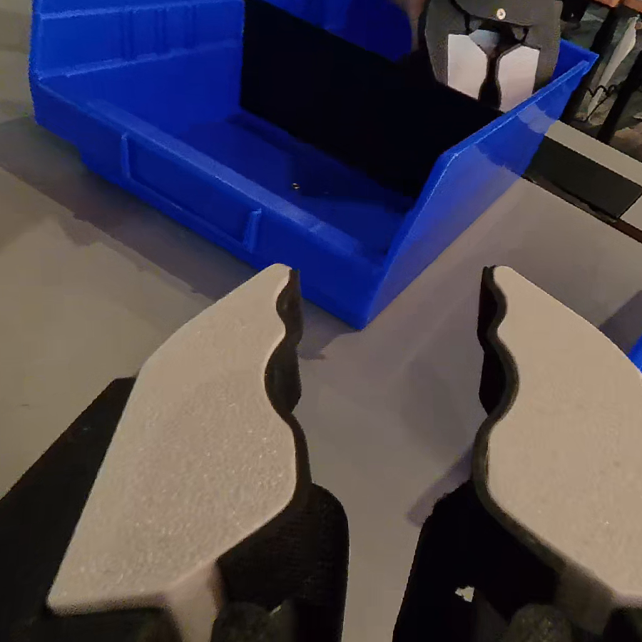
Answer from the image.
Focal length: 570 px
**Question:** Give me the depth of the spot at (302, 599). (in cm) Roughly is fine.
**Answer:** ~18 cm

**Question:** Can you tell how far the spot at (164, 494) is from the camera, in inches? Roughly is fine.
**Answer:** ~3 in

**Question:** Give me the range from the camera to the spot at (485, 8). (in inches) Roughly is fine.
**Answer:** ~13 in

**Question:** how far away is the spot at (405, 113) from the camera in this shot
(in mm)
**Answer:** ~351 mm

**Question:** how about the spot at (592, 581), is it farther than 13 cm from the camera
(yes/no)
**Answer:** no

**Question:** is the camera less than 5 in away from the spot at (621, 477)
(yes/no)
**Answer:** yes

